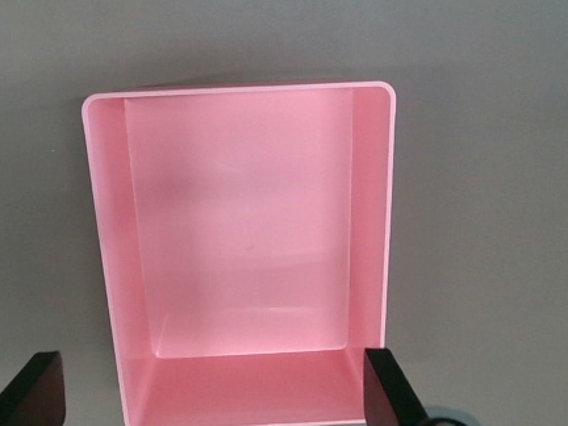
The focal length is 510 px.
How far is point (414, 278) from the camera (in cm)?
54.6
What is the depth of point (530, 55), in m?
0.479
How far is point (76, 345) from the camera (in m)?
0.557
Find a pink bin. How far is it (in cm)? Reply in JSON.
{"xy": [242, 197], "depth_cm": 51.4}
